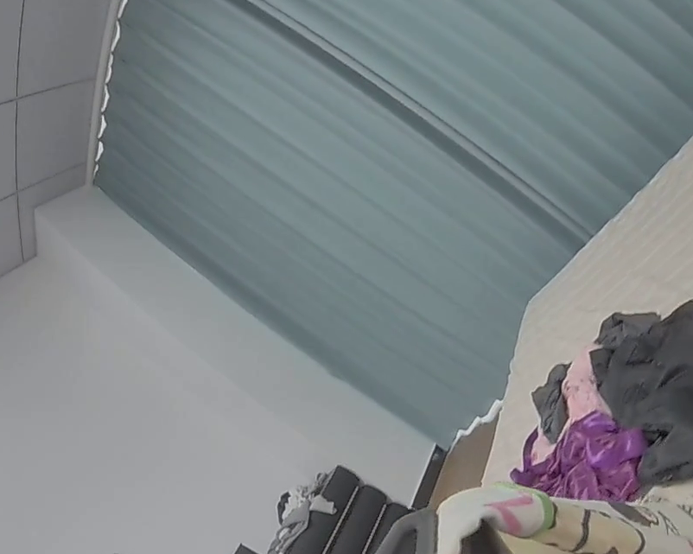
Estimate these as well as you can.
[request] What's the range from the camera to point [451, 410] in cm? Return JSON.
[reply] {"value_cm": 242}
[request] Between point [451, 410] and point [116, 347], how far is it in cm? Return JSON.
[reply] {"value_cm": 204}
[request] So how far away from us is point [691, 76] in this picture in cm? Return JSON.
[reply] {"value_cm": 116}
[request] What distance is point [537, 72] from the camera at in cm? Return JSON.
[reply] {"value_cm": 142}
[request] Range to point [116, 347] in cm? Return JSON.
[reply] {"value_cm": 264}
